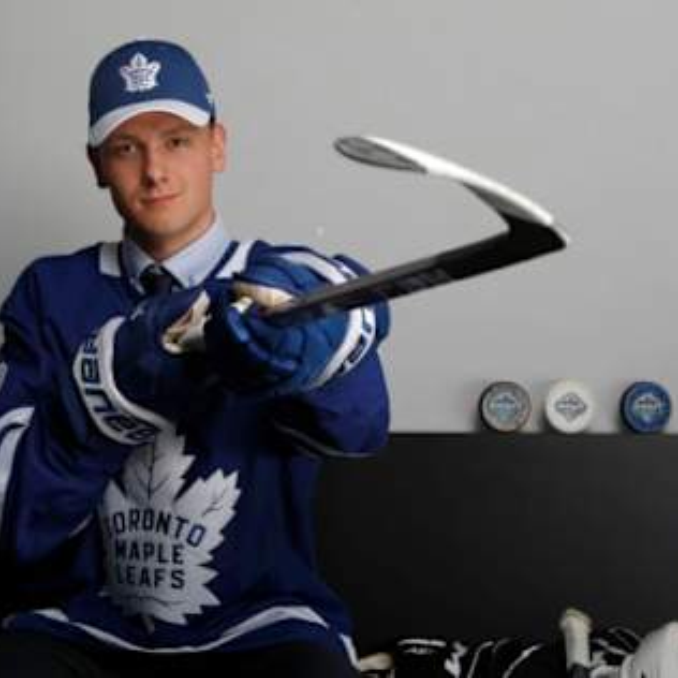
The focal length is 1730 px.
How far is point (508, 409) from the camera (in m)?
2.52
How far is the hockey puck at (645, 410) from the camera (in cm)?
248.8
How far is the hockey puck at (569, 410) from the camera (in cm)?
250.4
